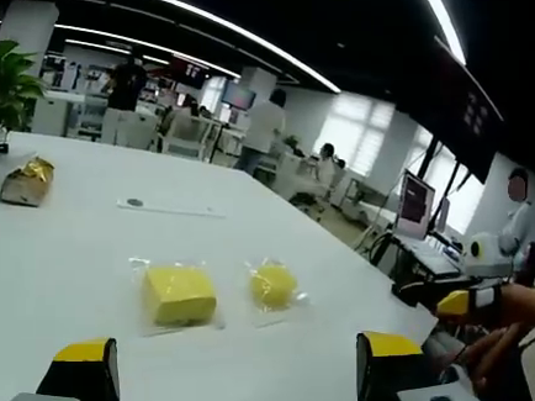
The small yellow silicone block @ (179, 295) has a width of 95 mm.
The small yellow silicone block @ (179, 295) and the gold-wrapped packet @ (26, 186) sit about 387 mm from each other.
